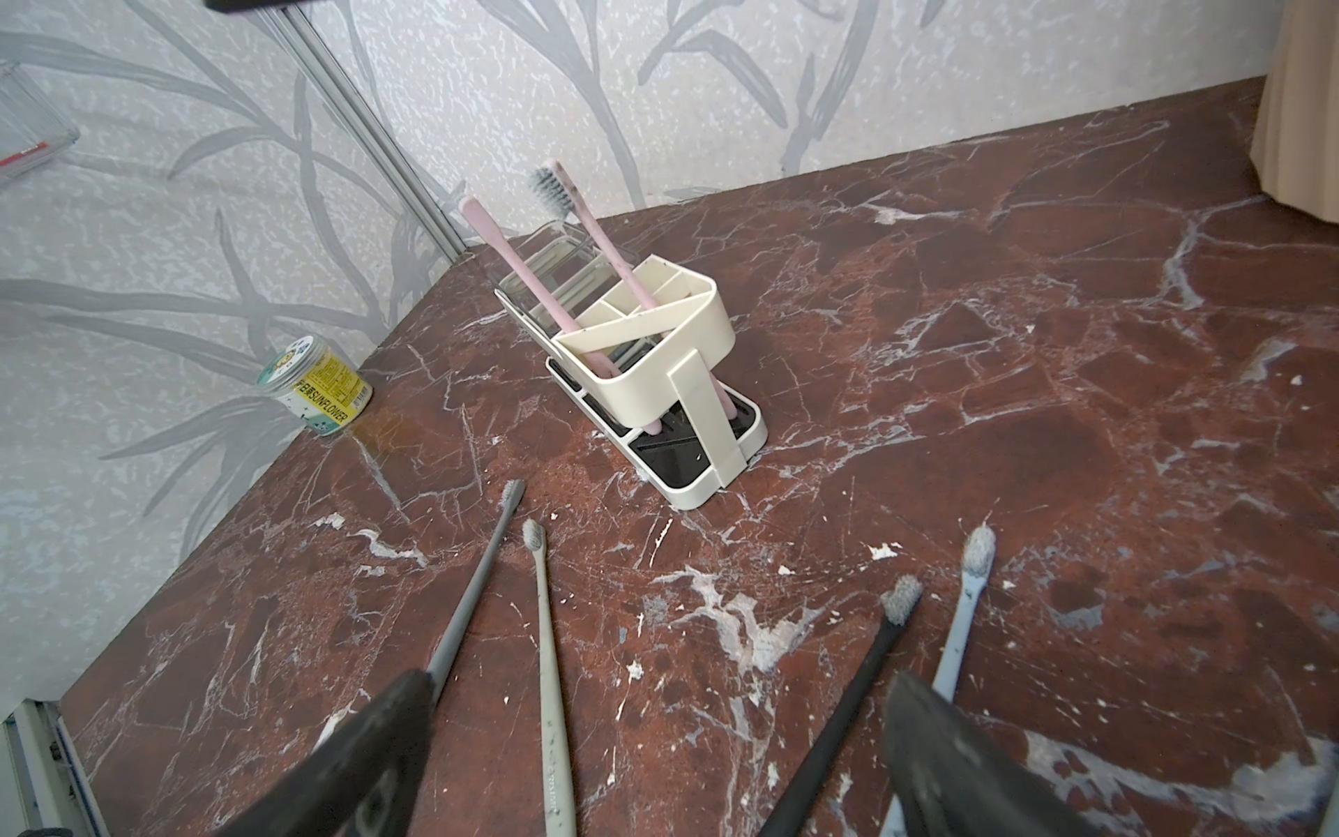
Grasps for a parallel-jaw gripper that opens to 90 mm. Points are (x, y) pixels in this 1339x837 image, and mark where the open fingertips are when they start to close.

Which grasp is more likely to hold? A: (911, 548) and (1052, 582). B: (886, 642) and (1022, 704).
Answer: A

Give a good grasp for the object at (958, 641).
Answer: [[926, 550], [1033, 589]]

